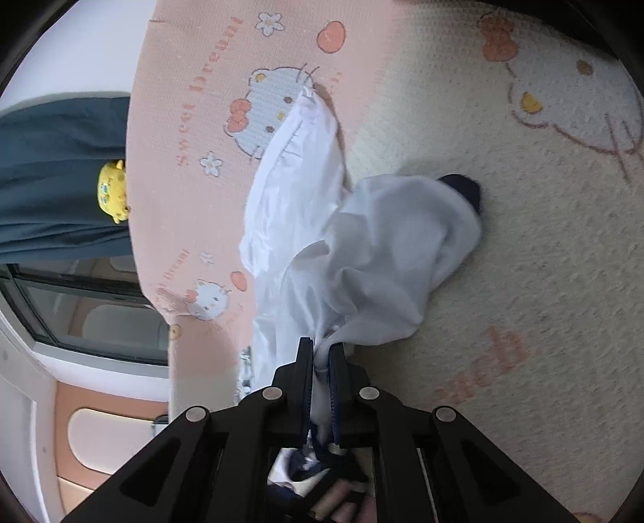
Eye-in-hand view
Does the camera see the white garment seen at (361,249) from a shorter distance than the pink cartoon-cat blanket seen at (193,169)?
yes
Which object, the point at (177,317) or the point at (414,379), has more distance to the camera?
the point at (177,317)
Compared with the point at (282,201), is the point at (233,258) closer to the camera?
no
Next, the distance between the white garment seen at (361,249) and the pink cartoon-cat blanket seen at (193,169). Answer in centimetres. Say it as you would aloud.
forty-eight centimetres
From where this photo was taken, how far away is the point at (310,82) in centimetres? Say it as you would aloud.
thirty-one centimetres
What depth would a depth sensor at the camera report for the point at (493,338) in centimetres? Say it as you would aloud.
nine centimetres
